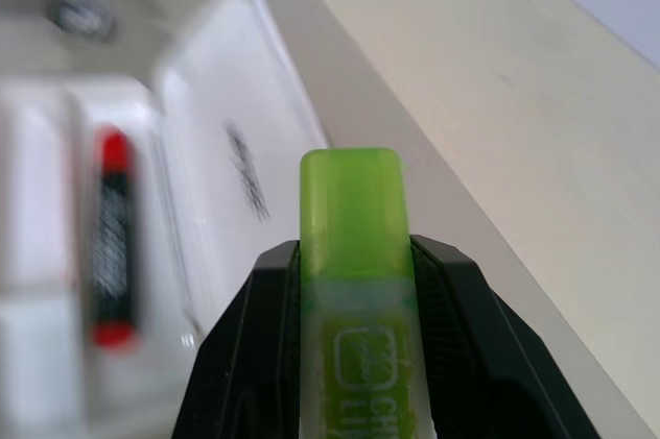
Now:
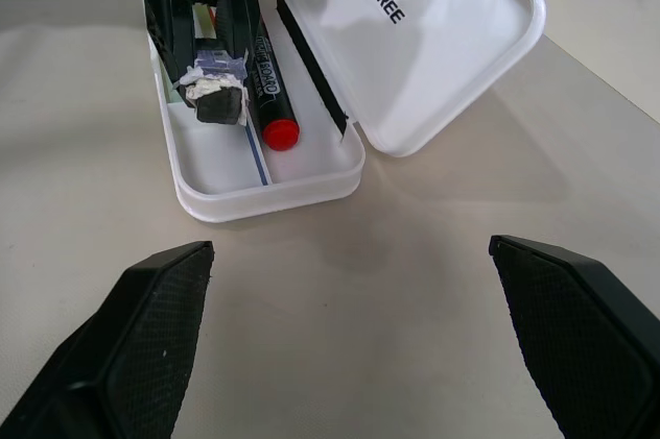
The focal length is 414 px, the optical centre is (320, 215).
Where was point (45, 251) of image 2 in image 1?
out of view
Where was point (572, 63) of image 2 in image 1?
[489, 212]
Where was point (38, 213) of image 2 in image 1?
out of view
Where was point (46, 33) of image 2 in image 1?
out of view
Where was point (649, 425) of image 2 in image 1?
on the gripper
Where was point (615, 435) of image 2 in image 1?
on the gripper
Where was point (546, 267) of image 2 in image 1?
on the gripper
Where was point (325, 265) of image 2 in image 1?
out of view
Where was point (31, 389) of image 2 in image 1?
on the gripper
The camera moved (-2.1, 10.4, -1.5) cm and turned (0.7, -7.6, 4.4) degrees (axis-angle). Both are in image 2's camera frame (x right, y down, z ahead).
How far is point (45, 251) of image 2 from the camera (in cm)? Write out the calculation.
Same point in image 1: out of view, so can't triangulate
Estimated depth ≈ 16.7 cm
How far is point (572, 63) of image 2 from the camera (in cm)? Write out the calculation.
Same point in image 1: (489, 212)
Lens distortion: small
With the camera's turn undone = (489, 212) rotated by (-0.7, 7.6, -4.4) degrees = (556, 201)
Disparity in y = 201 - 63 = 138 px
Pixels from centre = 201 - 215 = -14 px
Depth = (focal length × move down - pixels from centre × move ahead) / disparity = (414 × 10.4 - (-14) × (-1.5)) / 138 = (4305.6 - 21) / 138 = 4284.6 / 138 = 31.0 cm
